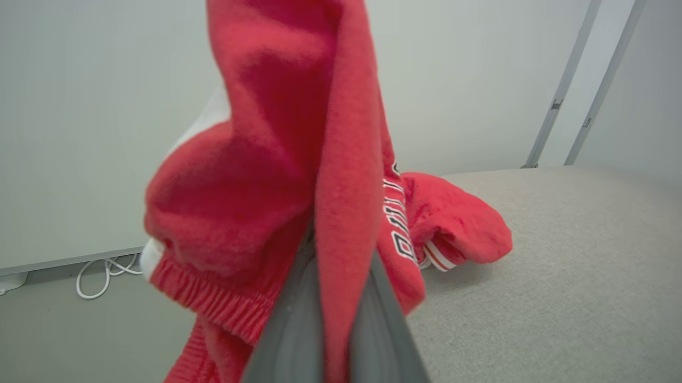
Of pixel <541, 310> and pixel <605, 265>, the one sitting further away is pixel <605, 265>.
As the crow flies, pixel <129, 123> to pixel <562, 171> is 101.9 centimeters.
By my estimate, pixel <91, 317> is 58.4 centimeters from the camera.
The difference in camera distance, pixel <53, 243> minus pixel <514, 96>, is -32.8 centimeters.
